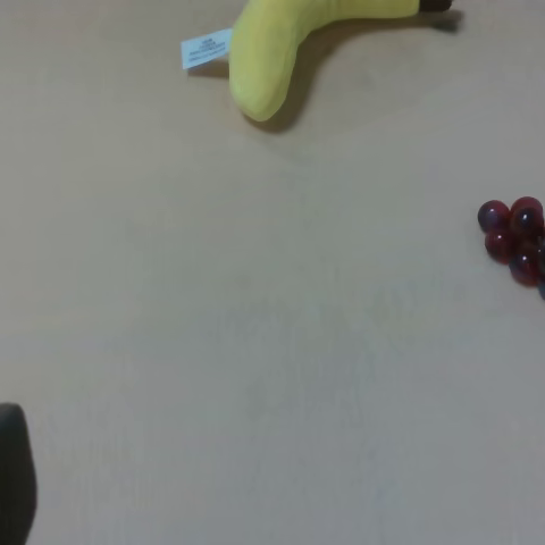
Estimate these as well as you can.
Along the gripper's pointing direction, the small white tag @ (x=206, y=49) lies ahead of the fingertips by 40 cm.
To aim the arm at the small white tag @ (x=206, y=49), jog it 6 cm to the left and 3 cm up.
